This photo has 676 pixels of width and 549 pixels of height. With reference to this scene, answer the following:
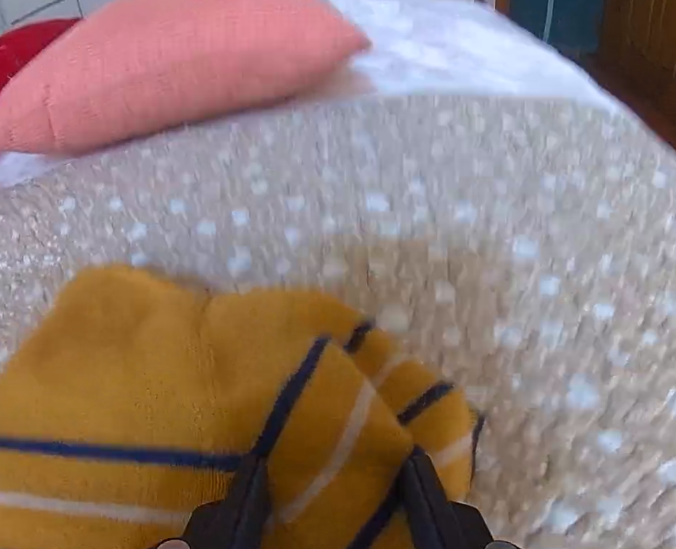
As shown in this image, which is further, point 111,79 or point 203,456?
point 111,79

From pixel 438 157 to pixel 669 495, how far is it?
27.7cm

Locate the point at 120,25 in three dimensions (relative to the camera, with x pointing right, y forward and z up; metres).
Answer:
(-0.213, 0.360, 0.262)

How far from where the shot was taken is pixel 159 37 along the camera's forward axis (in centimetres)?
34.8

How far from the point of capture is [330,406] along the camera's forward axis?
12.5 centimetres

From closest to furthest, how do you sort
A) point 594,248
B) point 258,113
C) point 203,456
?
1. point 203,456
2. point 594,248
3. point 258,113

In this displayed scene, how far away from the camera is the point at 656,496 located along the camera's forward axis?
0.455 ft

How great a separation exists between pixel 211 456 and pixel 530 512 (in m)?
0.125

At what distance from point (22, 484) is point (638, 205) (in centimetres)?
39.6

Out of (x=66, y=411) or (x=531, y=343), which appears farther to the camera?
(x=531, y=343)

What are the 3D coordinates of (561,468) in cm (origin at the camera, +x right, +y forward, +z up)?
(9.5, 15.7, -7.8)

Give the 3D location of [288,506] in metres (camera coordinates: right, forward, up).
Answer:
(-0.013, 0.103, -0.059)

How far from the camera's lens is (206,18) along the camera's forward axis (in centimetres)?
34.9

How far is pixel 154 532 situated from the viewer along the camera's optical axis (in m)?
0.098

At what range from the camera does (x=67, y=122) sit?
0.366 meters

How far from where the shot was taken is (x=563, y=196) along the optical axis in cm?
29.0

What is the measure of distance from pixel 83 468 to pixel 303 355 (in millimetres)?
81

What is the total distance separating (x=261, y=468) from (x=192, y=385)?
0.149 ft

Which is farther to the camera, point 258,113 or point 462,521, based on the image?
point 258,113

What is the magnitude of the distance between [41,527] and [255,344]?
95 millimetres

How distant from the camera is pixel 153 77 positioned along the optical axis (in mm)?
356

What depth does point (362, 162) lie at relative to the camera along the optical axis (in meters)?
0.335

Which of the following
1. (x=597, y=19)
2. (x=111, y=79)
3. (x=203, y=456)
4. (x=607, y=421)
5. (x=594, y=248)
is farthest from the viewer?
(x=597, y=19)
